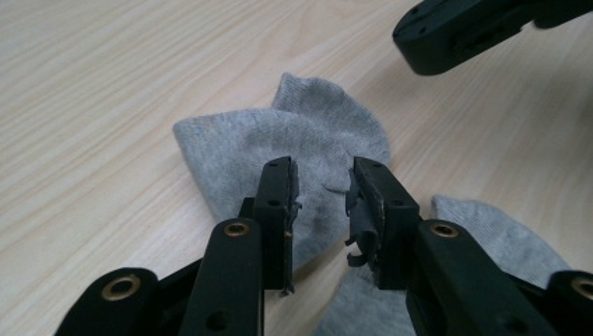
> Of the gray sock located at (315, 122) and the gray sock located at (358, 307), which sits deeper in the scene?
Ranking the gray sock located at (315, 122) and the gray sock located at (358, 307) by depth, the farther comes out as the gray sock located at (315, 122).
